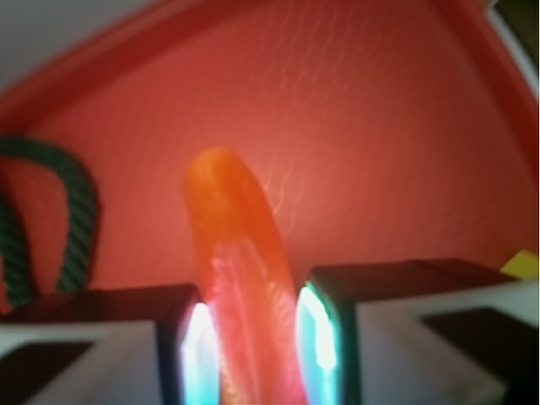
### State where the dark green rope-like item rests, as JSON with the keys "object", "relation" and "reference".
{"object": "dark green rope-like item", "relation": "on", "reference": "red surface"}

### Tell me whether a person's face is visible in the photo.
No, there is no face visible in the photo.

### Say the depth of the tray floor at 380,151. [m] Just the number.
0.146

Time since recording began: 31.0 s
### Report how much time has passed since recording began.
31.0 s have passed since recording began.

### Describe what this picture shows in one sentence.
A blurry close-up from a gripper's camera shows a rounded orange object between the gripper's two fingers, above a red surface with a dark green rope-like item at the left.

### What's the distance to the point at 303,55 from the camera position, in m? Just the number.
0.151

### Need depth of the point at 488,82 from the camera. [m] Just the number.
0.142

